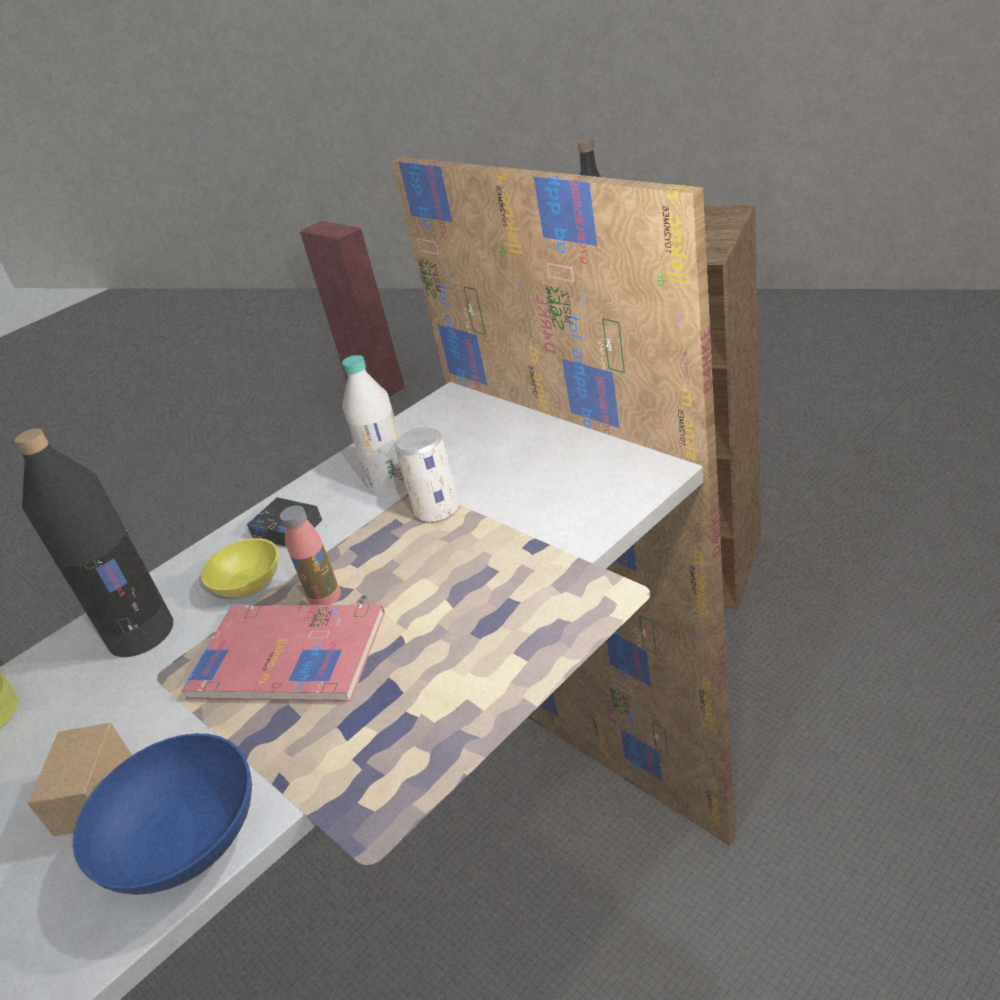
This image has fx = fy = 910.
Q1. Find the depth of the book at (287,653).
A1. 1.09 m

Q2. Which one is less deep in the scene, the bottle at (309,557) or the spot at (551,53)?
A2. the bottle at (309,557)

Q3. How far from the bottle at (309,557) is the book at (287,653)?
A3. 0.12 m

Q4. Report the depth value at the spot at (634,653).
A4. 1.66 m

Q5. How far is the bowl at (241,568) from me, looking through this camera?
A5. 1.26 m

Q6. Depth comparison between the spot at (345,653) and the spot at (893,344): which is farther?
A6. the spot at (893,344)

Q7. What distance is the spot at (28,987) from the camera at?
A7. 0.82 m

